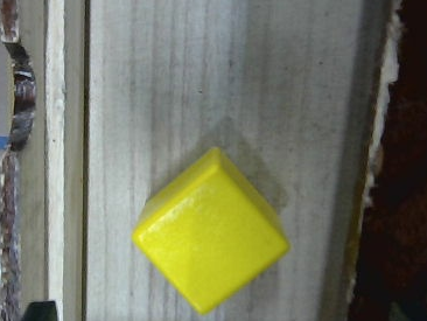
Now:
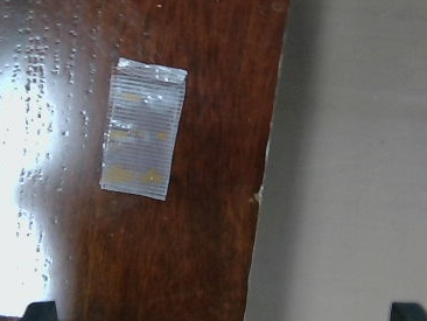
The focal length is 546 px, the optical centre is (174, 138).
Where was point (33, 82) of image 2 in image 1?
out of view
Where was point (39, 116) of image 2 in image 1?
out of view
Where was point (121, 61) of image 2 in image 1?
out of view
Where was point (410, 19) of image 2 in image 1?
out of view
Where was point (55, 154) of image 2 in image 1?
out of view
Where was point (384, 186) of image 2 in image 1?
out of view
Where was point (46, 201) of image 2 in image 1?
out of view
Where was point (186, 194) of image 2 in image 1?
out of view
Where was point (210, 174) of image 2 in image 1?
out of view
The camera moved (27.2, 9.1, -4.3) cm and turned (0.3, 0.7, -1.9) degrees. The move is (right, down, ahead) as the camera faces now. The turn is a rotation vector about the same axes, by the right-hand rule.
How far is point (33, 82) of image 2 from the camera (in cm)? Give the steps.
Match in image 1: out of view, so can't triangulate
Depth ≈ 23.7 cm
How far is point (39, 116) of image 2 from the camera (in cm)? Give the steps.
Match in image 1: out of view, so can't triangulate
Depth ≈ 23.9 cm
